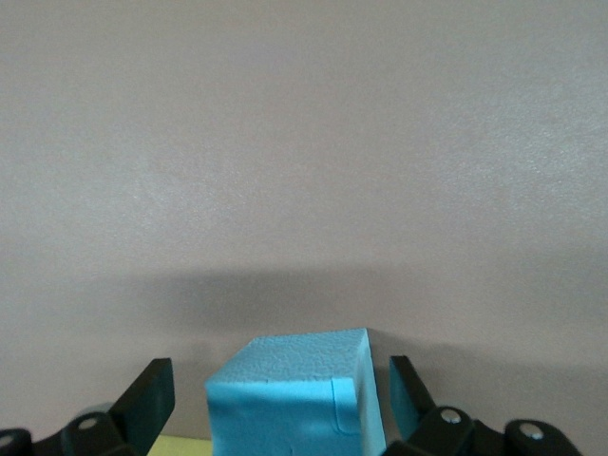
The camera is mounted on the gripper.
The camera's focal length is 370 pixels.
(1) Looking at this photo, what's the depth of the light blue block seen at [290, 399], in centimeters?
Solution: 12.6
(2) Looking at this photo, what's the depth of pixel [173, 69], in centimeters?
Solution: 20.3
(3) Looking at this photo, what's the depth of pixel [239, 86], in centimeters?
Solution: 19.3
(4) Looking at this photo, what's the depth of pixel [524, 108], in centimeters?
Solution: 16.1
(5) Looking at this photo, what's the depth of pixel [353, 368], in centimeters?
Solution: 13.1
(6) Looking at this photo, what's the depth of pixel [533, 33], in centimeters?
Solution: 16.0
